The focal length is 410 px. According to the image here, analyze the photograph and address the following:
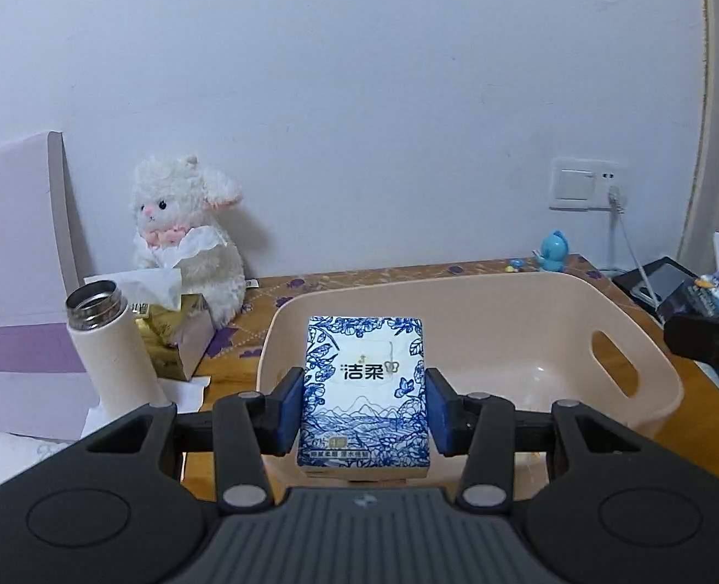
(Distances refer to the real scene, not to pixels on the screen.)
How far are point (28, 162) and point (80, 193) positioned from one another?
10.9cm

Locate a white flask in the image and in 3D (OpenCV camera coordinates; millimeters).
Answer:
(108, 349), at (-214, 51, 299)

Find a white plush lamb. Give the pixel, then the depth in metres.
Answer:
(190, 229), 0.484 metres

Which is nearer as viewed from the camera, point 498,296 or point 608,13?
point 498,296

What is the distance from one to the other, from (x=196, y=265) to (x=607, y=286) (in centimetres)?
61.0

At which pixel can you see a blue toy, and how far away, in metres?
(554,251), 0.589 metres

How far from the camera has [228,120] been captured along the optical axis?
518mm

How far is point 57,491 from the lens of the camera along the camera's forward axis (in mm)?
50

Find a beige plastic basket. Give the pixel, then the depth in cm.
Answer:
(655, 377), 25.5 cm

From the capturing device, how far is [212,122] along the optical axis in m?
0.517

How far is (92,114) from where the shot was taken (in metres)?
0.475

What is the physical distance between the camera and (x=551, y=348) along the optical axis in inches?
15.82

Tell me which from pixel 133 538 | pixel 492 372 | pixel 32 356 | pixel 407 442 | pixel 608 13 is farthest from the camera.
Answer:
pixel 32 356

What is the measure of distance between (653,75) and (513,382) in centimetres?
62.4

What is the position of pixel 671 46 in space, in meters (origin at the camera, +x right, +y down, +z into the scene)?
(0.585, -0.454, 0.490)

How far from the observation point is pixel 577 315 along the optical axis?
14.45 inches

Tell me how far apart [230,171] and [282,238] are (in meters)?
0.130

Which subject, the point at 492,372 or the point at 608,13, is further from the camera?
the point at 608,13

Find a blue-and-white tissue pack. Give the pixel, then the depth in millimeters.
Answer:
(365,388), 142 millimeters

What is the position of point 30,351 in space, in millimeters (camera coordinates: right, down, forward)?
(-566, 109, 530)

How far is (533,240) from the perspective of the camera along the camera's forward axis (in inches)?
26.19

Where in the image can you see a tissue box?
(179, 338)

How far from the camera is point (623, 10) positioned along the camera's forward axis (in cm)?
46.1
